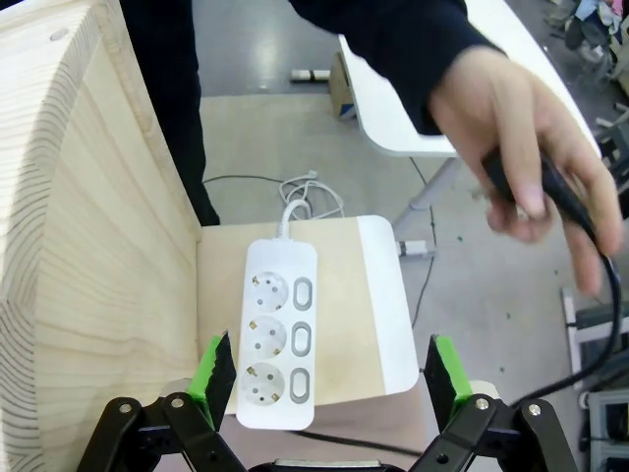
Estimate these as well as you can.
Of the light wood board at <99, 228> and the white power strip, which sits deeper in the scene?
white power strip
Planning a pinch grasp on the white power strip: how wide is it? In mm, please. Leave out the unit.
66
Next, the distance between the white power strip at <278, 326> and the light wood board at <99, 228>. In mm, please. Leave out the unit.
206
